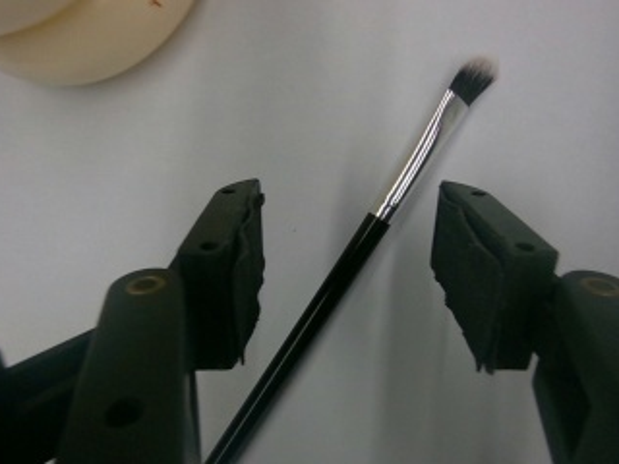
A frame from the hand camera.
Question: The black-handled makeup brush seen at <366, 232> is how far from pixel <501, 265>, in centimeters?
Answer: approx 5.6 cm

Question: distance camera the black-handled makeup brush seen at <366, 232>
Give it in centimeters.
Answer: About 12.7 cm from the camera.

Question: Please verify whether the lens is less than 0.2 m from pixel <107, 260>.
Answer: yes

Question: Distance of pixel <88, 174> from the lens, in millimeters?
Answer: Roughly 153 mm from the viewpoint.

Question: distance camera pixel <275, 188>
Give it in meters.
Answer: Somewhere near 0.134 m.

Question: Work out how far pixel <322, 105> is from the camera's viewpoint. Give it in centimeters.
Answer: Roughly 13.1 cm from the viewpoint.

